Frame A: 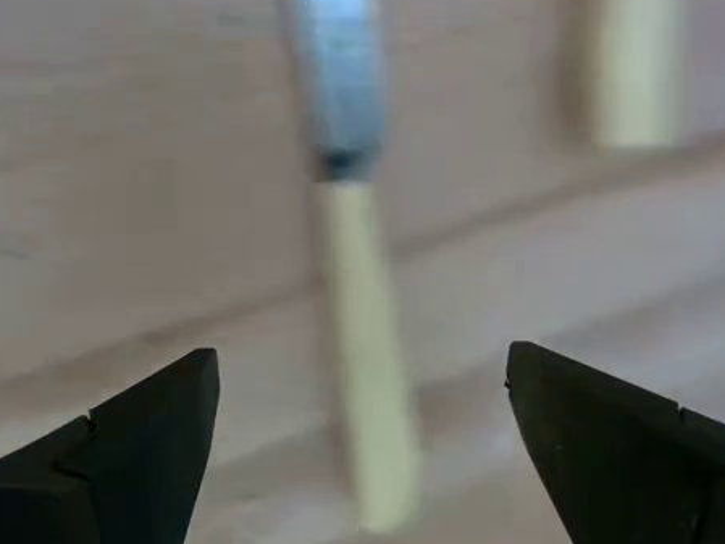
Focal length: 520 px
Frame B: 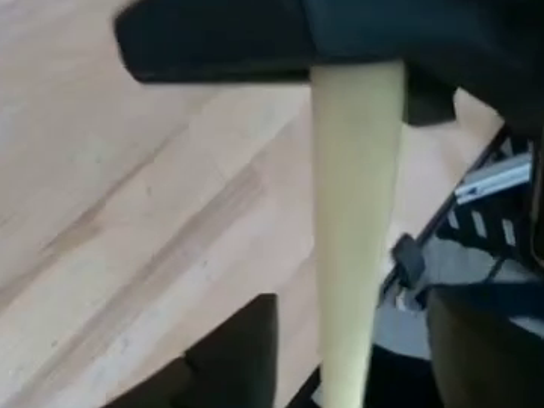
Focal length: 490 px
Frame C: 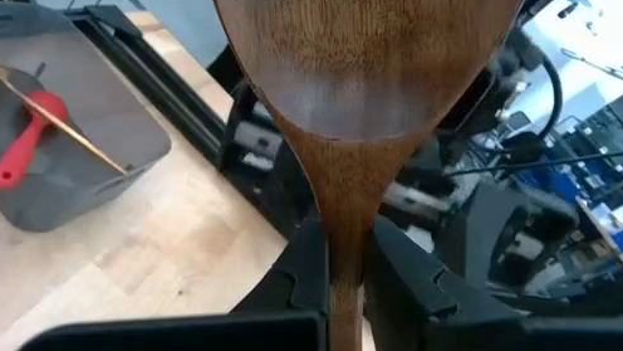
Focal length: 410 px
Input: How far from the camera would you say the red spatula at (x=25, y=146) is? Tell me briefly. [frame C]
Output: Looks like 30.7 centimeters.
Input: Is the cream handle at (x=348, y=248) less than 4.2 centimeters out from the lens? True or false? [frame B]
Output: False
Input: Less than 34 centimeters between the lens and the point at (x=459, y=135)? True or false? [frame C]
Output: True
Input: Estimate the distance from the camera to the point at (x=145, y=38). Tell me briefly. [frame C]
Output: It's roughly 60.6 centimeters from the lens.
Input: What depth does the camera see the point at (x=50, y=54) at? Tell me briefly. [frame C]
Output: Depth: 42.2 centimeters.
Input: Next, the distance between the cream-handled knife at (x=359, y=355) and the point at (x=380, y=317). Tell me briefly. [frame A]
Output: They're about 1.2 centimeters apart.
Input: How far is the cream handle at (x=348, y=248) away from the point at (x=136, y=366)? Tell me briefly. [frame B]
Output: 23.1 centimeters or so.
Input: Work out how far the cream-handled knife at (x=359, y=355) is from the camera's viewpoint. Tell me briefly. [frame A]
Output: 14.2 centimeters.
